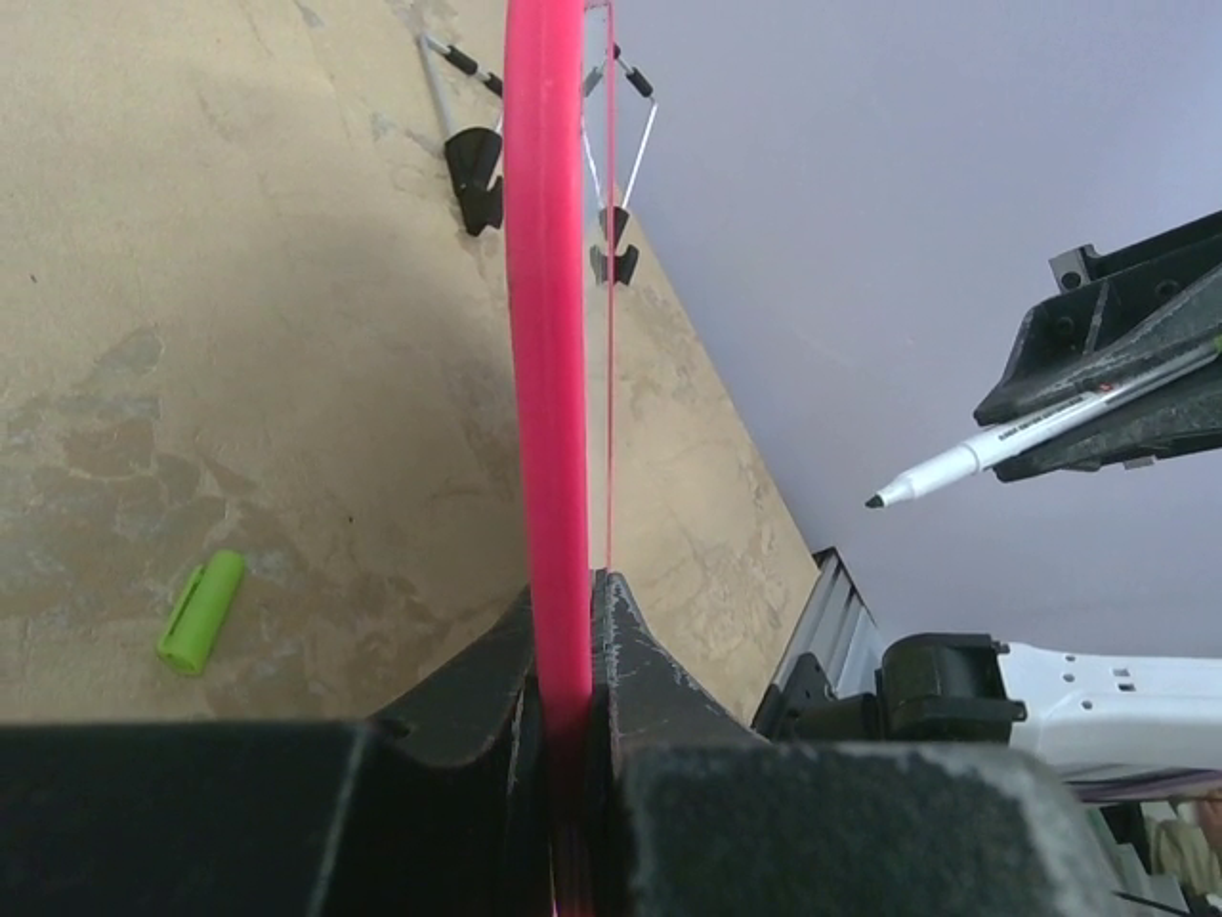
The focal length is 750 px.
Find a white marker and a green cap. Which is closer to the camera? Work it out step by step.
White marker: at (1003, 440), depth ≈ 19.8 cm
Green cap: at (201, 610), depth ≈ 24.0 cm
Depths: 19.8 < 24.0
Closer to the camera: white marker
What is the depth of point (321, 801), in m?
0.035
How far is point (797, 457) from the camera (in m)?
0.776
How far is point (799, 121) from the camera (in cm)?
68.5
